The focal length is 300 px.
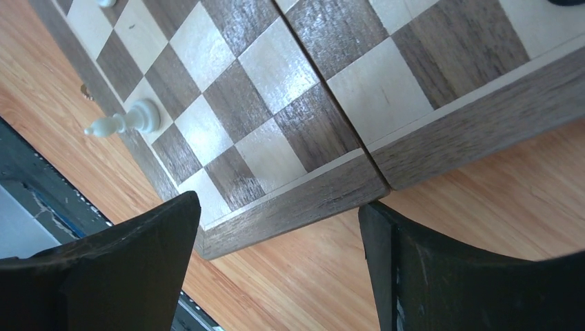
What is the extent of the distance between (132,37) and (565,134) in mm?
204

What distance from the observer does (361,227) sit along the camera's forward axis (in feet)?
0.462

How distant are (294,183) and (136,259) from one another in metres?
0.073

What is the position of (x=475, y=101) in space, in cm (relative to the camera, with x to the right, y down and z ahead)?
(6.2, -2.1, 9.8)

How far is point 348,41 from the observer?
10.9 centimetres

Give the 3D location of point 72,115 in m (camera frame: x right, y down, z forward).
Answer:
(-0.197, -0.044, 0.265)

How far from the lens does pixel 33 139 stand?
1.041ft

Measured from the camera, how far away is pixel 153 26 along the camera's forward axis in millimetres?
148

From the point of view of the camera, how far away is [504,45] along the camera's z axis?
8.9cm

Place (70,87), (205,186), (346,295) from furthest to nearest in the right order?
(70,87) > (346,295) > (205,186)

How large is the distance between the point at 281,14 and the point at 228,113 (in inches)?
2.03

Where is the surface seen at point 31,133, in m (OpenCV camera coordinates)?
(-0.277, -0.033, 0.314)

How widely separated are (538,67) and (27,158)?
45.8cm

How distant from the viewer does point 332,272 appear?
0.634 ft

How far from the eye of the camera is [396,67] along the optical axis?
10.5cm

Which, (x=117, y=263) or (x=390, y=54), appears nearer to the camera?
(x=117, y=263)

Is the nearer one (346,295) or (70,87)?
(346,295)

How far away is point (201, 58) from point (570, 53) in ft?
0.448

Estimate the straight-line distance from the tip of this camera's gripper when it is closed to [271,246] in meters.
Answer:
0.074

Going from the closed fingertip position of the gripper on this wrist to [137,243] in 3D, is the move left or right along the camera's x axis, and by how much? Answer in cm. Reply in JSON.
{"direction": "left", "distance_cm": 4.0}

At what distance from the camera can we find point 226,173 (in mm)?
160

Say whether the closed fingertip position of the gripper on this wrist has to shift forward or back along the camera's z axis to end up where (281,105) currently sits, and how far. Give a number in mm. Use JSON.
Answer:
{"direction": "back", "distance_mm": 19}

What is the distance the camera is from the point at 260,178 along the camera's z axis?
0.488ft

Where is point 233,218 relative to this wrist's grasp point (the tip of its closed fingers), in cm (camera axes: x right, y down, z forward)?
(-2.6, 1.3, 1.9)

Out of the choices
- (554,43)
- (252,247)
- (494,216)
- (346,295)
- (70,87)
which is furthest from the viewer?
(70,87)

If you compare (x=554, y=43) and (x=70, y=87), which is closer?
(x=554, y=43)

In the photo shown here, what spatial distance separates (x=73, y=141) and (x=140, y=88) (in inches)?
6.61
